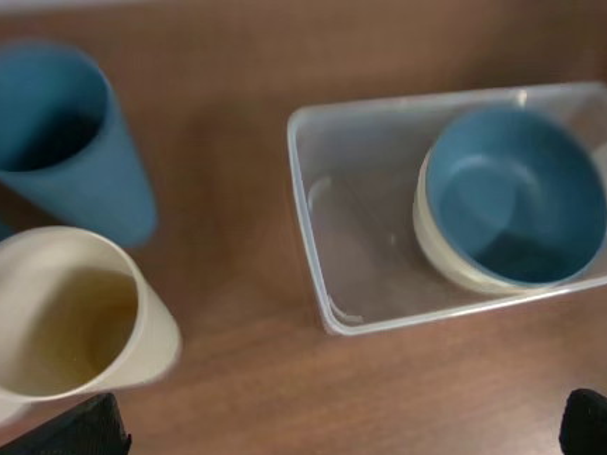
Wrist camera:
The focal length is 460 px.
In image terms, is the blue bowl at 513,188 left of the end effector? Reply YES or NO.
NO.

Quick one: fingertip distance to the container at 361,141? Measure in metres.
0.354

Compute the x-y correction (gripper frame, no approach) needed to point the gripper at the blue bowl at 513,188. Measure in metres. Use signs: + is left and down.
[-0.168, 0.071]

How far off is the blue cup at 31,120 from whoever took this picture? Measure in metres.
0.304

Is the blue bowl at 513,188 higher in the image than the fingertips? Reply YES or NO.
YES.

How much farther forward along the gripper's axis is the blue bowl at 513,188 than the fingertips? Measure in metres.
0.377

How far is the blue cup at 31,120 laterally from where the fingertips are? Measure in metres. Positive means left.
0.212

